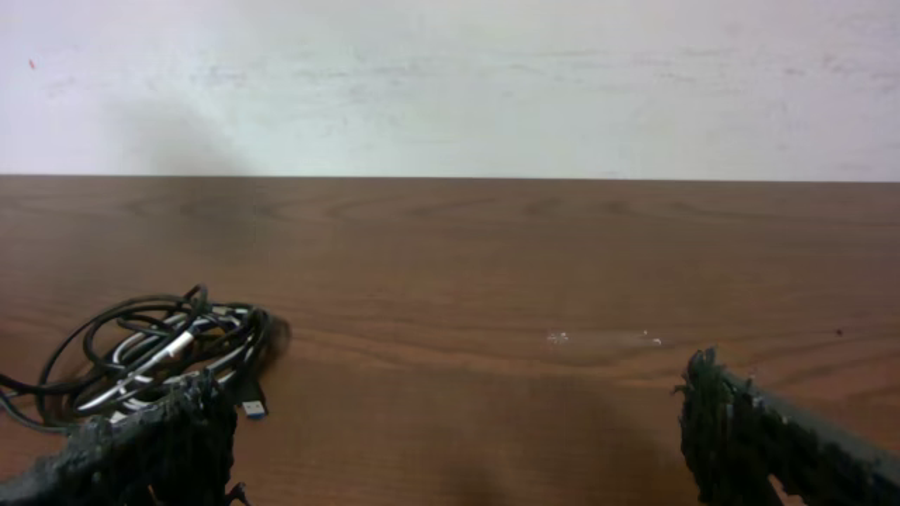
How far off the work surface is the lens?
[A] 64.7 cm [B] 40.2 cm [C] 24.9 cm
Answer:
[C] 24.9 cm
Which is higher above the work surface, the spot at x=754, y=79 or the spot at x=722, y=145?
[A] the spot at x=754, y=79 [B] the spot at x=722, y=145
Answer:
[A] the spot at x=754, y=79
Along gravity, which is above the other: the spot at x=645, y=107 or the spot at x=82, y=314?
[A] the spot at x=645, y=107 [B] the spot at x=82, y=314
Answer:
[A] the spot at x=645, y=107
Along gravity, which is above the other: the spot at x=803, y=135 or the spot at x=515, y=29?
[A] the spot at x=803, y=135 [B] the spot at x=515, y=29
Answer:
[B] the spot at x=515, y=29
